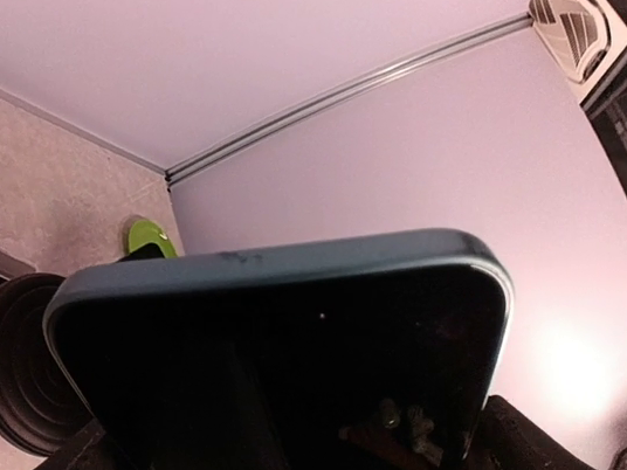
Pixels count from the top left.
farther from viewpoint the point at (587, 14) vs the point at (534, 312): the point at (587, 14)
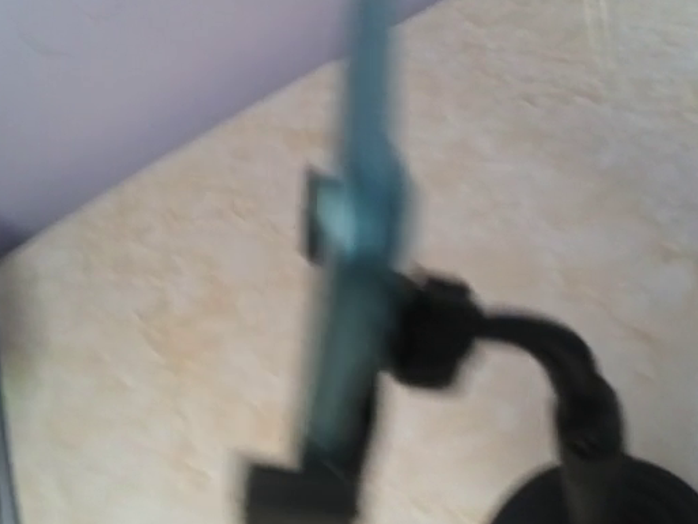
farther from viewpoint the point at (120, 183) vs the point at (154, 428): the point at (120, 183)
